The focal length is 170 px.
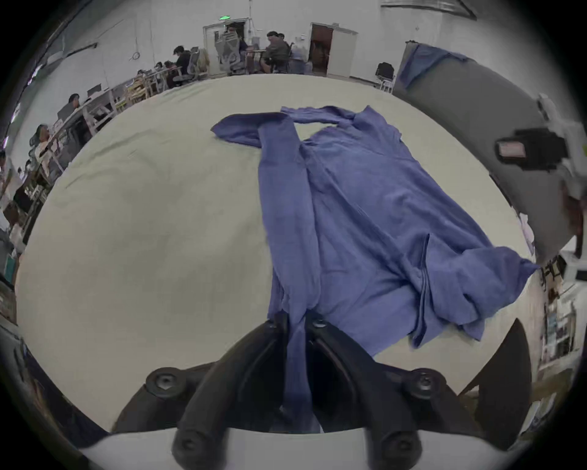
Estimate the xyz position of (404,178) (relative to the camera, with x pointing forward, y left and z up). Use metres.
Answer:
(0.242, -0.183, 0.095)

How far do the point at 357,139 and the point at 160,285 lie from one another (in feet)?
1.18

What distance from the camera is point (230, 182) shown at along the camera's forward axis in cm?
19.4

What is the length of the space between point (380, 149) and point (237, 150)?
247 mm

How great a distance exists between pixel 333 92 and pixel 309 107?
30.7cm

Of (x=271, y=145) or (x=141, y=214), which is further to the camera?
(x=271, y=145)

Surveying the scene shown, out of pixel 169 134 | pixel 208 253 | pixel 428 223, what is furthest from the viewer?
pixel 169 134

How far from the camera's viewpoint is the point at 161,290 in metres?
0.12

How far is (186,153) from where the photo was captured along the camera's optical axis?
0.739 ft

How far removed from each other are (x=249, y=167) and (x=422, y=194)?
0.27 m

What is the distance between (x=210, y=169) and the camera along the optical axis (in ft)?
0.67

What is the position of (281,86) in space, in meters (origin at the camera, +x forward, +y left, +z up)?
(0.517, 0.050, 0.584)

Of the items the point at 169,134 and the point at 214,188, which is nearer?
the point at 214,188

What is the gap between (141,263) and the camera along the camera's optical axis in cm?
13.0

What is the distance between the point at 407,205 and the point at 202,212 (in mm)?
271

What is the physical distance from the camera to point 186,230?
6.09 inches

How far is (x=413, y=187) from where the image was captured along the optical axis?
0.24m

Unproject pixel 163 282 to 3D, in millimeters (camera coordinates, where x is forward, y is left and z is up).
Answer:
(127, 120, -43)

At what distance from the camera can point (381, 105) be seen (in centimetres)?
52.4

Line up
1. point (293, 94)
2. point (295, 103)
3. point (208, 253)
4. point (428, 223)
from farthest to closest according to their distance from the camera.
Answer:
point (293, 94)
point (295, 103)
point (428, 223)
point (208, 253)

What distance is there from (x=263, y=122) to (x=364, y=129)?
0.697 ft

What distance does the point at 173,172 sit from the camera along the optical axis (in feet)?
0.66

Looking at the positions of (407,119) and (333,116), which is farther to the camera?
(407,119)
